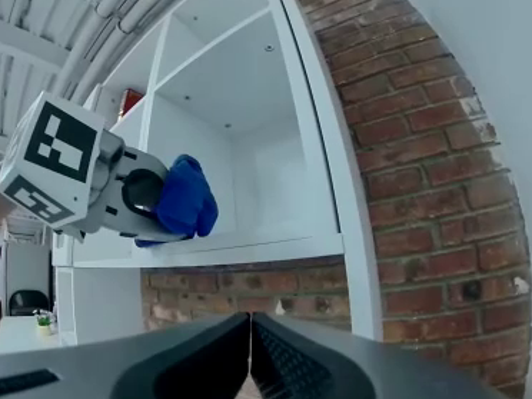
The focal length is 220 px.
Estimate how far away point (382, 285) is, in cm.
37.8
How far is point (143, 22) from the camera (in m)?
0.94
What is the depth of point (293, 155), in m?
0.46
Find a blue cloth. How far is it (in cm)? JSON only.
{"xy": [185, 196], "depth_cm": 22.3}
